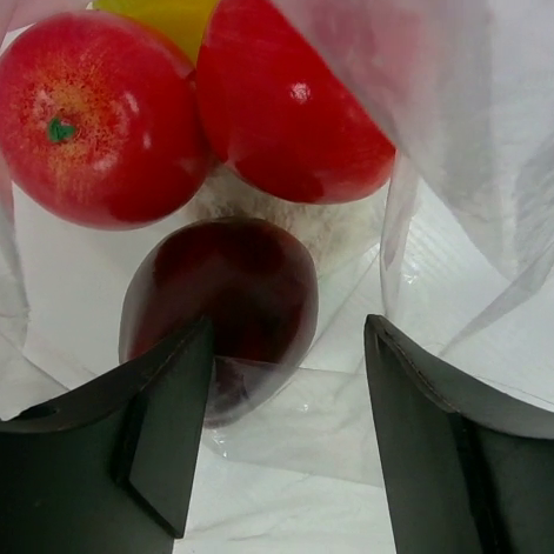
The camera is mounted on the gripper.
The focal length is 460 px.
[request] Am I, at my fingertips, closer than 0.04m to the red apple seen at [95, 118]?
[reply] Nope
